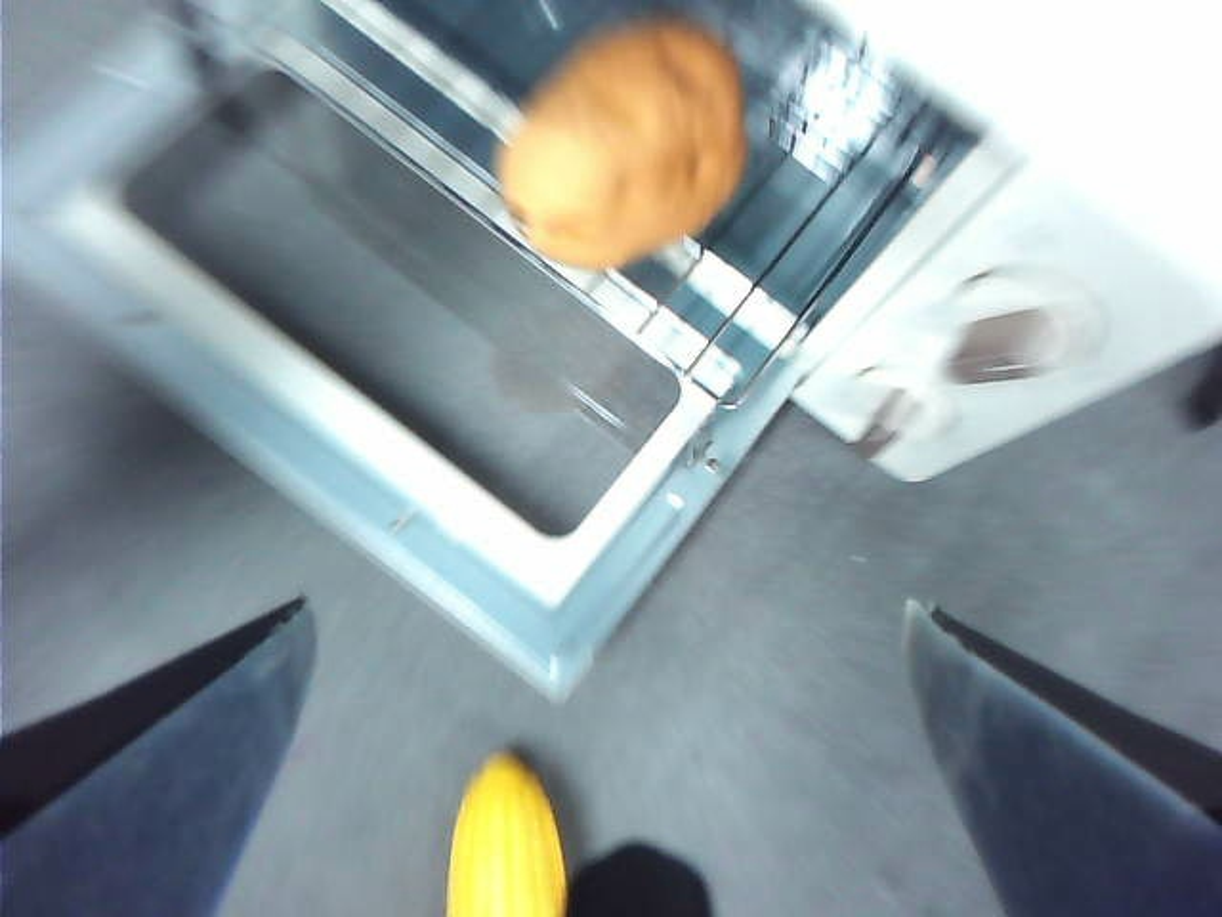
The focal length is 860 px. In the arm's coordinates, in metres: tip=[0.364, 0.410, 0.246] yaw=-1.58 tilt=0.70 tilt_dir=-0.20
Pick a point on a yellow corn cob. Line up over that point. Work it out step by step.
Yellow corn cob: pixel (506, 860)
Going straight down, the gripper lands at: (539, 682)
Error right in the picture ~ -0.007 m
Error up in the picture ~ -0.058 m
Picture right, in the arm's axes = (cos(yaw), sin(yaw)) = (cos(-1.58), sin(-1.58)) = (-0.009, -1.000)
Picture up, in the arm's axes = (-sin(yaw), cos(yaw)) = (1.000, -0.009)
Move = error right * picture right + error up * picture up = -0.007 * (-0.009, -1.000) + (-0.058) * (1.000, -0.009) = (-0.058, 0.008) m
New position = tip + move = (0.364, 0.410) + (-0.058, 0.008) = (0.306, 0.418) m
Distance to move = sqrt((-0.058)**2 + 0.008**2) = 0.059 m
Lined up to begin with (within 0.02 m)? 0.059 >= 0.02, so no
